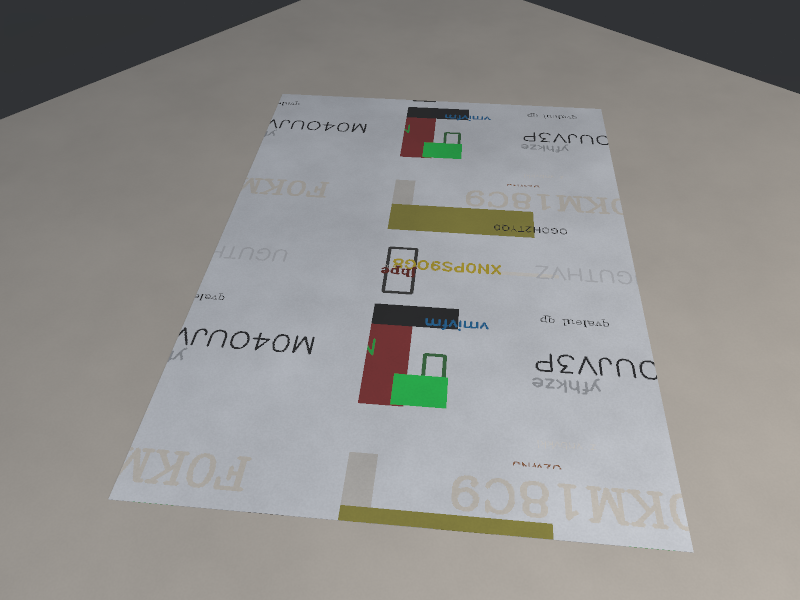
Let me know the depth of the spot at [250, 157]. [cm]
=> 40.7 centimetres
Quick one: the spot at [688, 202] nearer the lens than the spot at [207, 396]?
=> no
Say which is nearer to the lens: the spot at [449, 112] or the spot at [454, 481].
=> the spot at [454, 481]
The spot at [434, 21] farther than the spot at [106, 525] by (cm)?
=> 29.3 centimetres
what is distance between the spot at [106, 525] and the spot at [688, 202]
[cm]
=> 32.3 centimetres
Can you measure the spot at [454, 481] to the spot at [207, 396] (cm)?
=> 10.8 centimetres
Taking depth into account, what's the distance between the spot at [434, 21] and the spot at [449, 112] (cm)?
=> 13.7 centimetres
